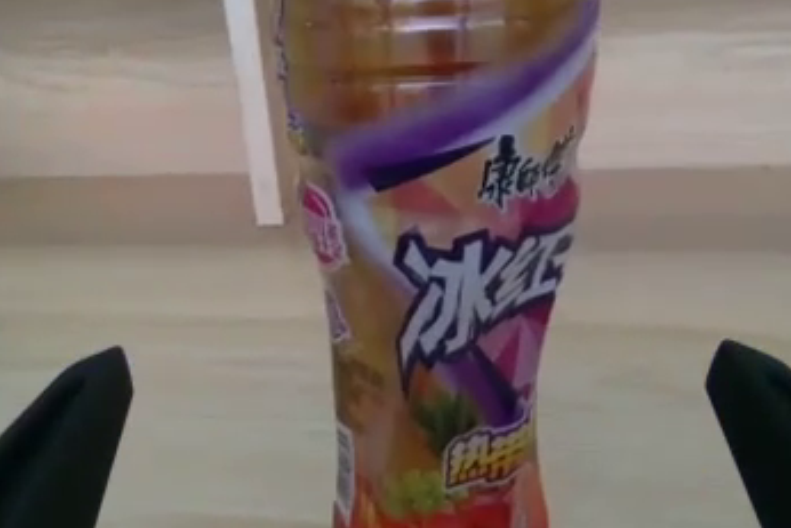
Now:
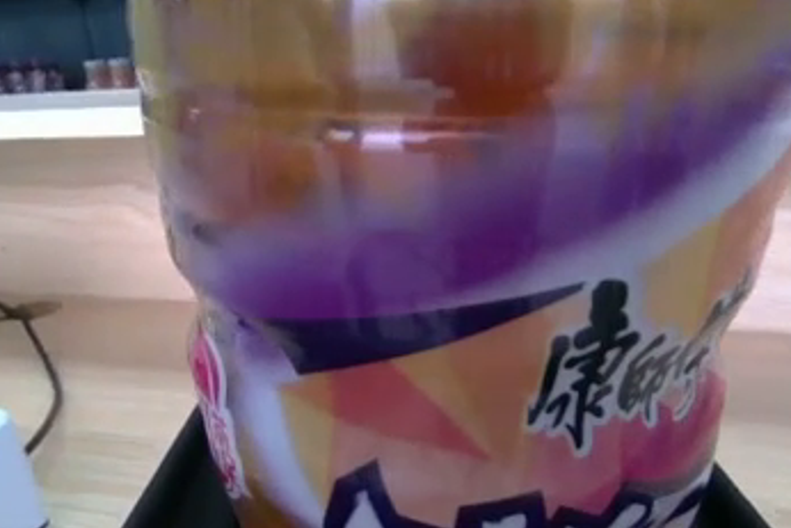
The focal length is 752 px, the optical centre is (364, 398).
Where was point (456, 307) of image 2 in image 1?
moved
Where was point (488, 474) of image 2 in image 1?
moved
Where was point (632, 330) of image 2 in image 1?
on the gripper
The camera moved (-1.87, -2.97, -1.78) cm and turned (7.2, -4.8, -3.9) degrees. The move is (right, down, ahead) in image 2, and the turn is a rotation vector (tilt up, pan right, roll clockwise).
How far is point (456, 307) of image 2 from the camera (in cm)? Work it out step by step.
Match in image 1: it moved, so can't triangulate
Estimated depth ~ 6.0 cm
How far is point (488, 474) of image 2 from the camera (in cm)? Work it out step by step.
Match in image 1: it moved, so can't triangulate
Estimated depth ~ 6.7 cm
